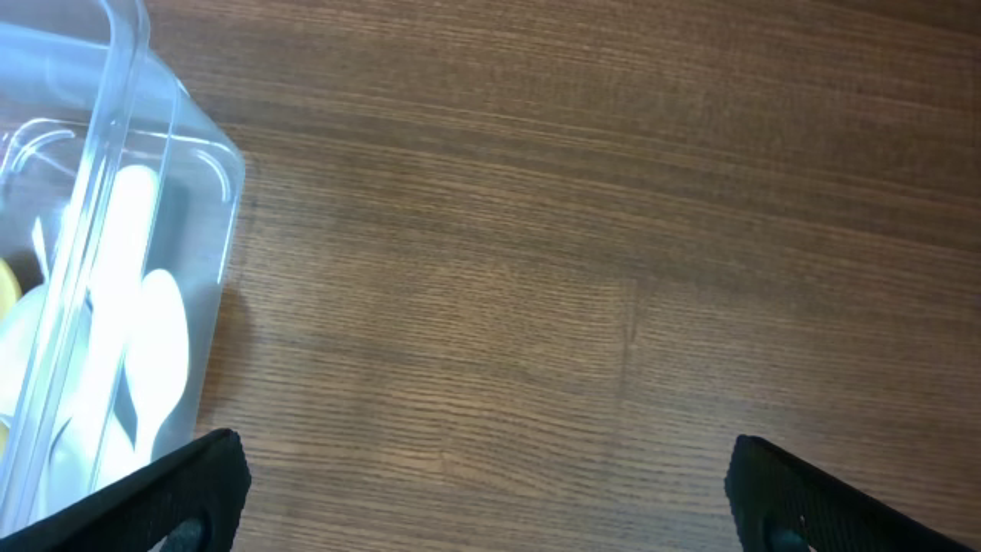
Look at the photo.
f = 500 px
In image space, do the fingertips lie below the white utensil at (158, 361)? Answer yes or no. Yes.
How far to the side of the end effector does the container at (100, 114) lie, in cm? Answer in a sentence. Lining my fingers up with the container at (100, 114) takes a sideways move of 10.3 cm left.
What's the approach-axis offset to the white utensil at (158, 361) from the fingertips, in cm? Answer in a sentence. Looking down the gripper's axis, the fingertips are behind the white utensil at (158, 361) by 9.3 cm.
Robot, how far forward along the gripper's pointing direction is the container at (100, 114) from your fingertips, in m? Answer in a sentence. Along the gripper's pointing direction, the container at (100, 114) lies ahead of the fingertips by 0.064 m.
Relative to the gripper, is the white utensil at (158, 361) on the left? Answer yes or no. yes
